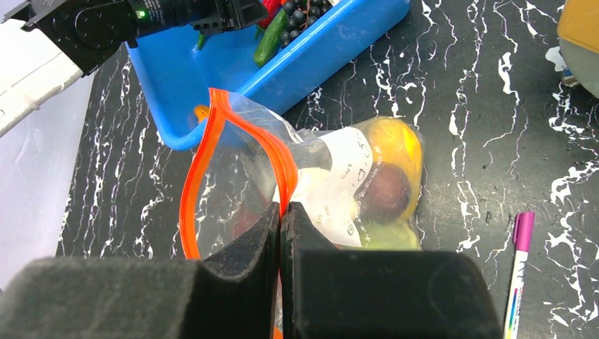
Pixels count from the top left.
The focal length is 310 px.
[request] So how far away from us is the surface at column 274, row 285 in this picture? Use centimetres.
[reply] Maybe 11.3 centimetres.
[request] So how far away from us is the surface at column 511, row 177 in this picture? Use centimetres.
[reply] Maybe 33.4 centimetres.
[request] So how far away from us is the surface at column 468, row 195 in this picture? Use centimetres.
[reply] Maybe 34.8 centimetres.
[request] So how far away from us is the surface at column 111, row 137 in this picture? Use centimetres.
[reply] Maybe 63.9 centimetres.
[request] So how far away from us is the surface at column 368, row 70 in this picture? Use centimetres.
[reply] Maybe 43.0 centimetres.
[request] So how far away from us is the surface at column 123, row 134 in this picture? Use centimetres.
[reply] Maybe 62.5 centimetres.
